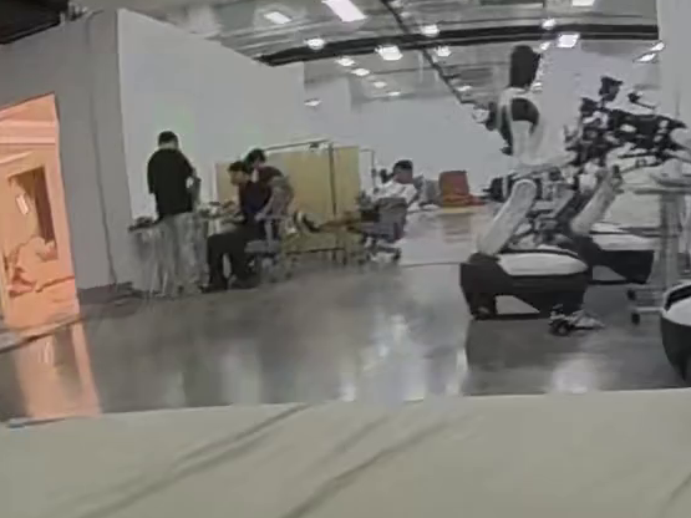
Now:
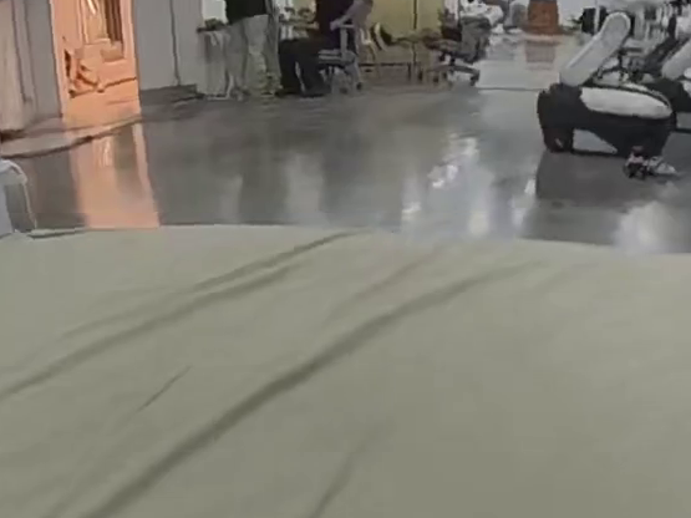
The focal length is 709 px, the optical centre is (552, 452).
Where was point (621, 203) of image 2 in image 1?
[549, 360]
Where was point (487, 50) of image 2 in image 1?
[406, 228]
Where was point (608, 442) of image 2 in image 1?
out of view
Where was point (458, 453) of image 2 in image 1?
out of view
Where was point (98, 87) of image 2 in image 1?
[36, 287]
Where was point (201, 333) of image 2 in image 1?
[187, 499]
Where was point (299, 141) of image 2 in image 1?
[235, 332]
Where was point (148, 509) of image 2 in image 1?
out of view
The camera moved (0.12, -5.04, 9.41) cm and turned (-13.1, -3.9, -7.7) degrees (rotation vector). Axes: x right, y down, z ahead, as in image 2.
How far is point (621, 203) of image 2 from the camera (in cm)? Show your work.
Match in image 1: (549, 360)
Lens distortion: too large to triangulate
Depth by eye: about 299.1 cm
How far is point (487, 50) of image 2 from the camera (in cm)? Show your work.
Match in image 1: (406, 228)
Lens distortion: too large to triangulate
Depth by eye: about 660.8 cm
